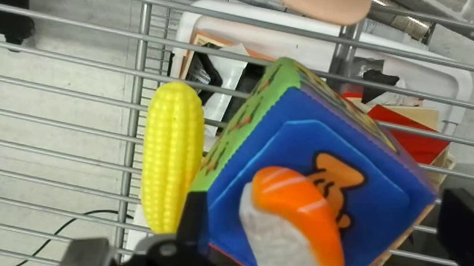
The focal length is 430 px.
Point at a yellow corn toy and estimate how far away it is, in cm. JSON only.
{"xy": [173, 135], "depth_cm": 21.6}
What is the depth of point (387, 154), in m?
0.16
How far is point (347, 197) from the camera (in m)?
0.16
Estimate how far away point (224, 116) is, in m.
0.57
